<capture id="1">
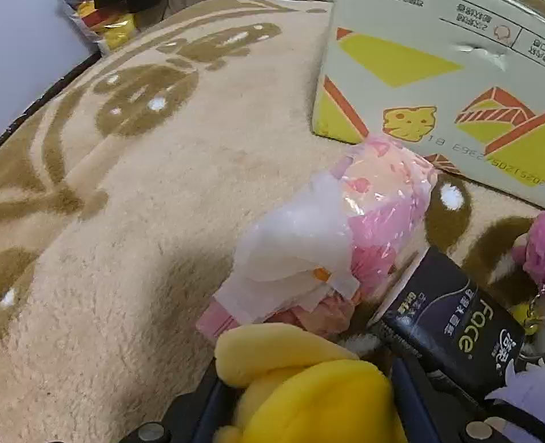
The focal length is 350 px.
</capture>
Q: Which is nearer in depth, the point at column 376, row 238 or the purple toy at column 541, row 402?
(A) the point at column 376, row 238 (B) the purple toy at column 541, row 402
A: B
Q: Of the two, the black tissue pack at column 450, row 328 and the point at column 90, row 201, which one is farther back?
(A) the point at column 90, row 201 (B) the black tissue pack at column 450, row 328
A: A
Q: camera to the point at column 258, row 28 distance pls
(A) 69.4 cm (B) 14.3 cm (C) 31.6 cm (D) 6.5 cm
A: C
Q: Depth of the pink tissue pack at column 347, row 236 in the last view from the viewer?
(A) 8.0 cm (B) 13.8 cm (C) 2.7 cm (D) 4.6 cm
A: B
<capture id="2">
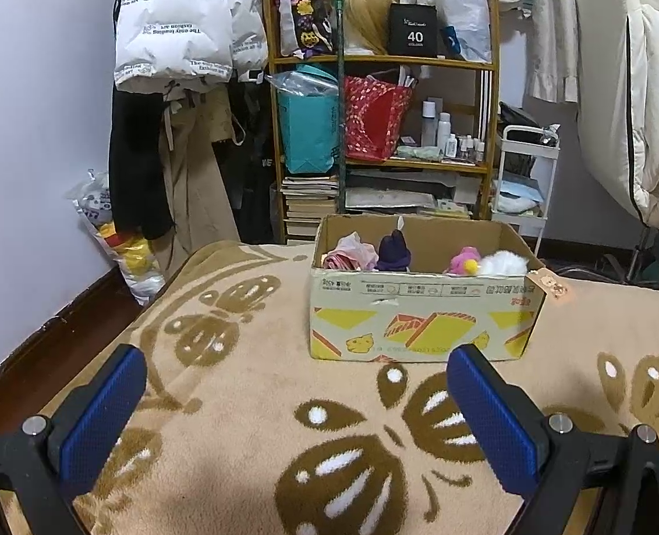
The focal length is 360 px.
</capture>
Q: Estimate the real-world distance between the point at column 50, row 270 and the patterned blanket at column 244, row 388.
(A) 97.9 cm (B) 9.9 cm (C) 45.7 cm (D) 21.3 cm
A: A
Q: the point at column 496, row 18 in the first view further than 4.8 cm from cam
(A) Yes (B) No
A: A
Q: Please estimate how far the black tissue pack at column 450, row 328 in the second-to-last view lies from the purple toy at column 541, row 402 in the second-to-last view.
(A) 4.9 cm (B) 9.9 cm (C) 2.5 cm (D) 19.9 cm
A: A
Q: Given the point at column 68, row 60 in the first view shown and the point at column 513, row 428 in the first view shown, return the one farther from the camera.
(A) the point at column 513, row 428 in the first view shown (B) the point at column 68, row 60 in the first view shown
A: B
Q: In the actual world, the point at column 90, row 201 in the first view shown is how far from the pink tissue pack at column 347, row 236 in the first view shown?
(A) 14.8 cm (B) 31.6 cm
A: A
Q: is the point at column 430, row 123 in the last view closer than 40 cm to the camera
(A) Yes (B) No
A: B
